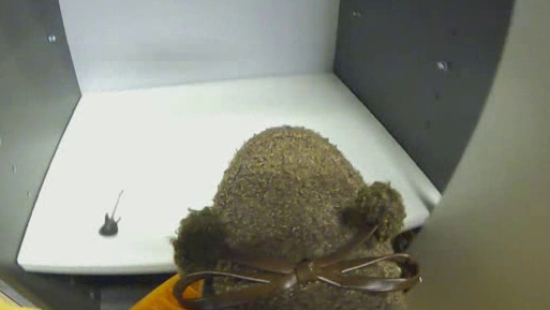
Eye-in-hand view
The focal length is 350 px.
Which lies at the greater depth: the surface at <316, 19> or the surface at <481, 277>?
the surface at <316, 19>

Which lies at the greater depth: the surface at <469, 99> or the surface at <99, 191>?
the surface at <99, 191>

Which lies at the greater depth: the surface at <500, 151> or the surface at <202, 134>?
the surface at <202, 134>

